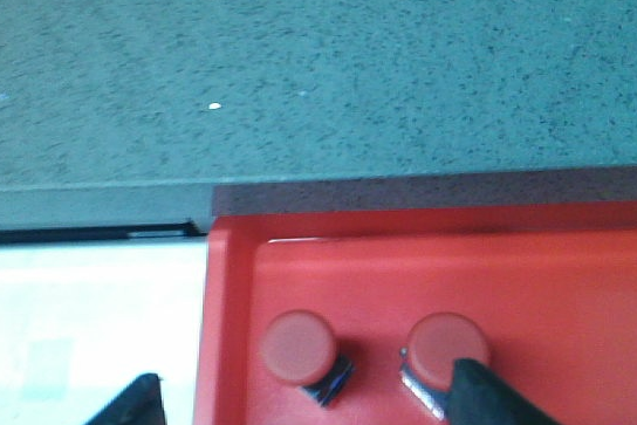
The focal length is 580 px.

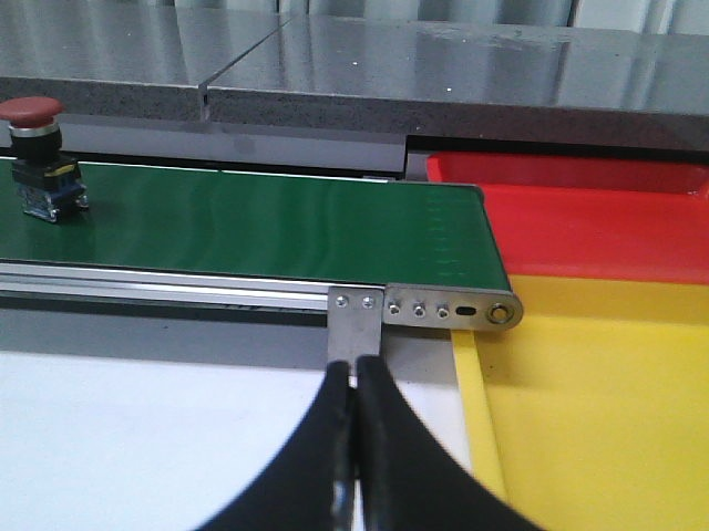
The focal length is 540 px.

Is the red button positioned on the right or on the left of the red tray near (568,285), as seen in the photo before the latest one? left
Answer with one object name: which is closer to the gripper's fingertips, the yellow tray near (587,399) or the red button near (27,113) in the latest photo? yellow tray
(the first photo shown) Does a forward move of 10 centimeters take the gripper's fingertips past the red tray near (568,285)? No
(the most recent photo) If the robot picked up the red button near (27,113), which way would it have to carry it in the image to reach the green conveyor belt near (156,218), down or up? down
